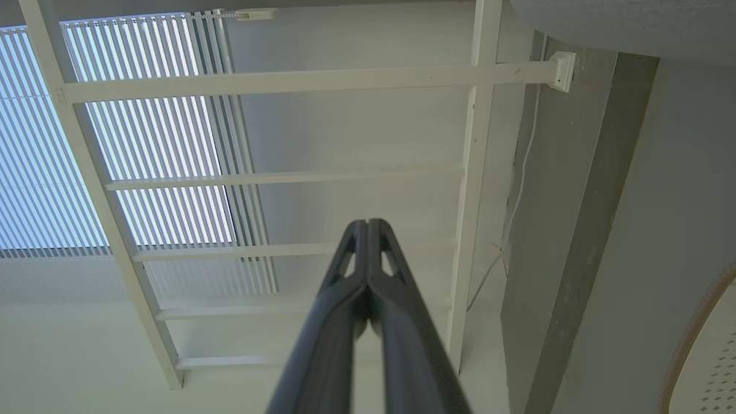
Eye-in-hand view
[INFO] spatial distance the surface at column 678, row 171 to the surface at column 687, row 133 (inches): 2.1
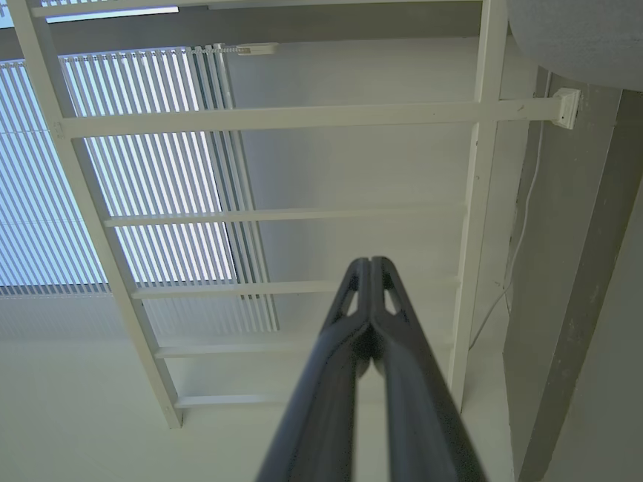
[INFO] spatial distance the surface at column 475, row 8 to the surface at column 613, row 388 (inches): 30.0
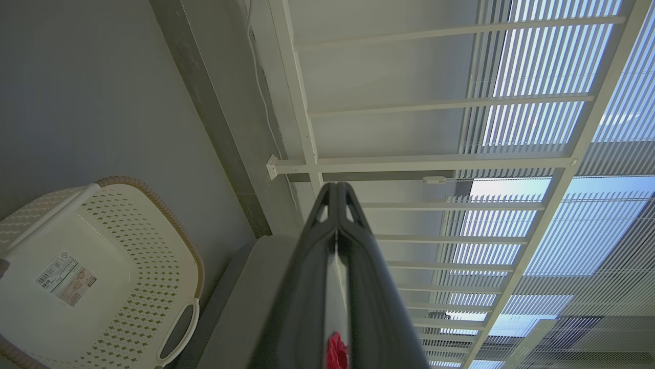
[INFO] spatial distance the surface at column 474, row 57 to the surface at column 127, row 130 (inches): 35.0
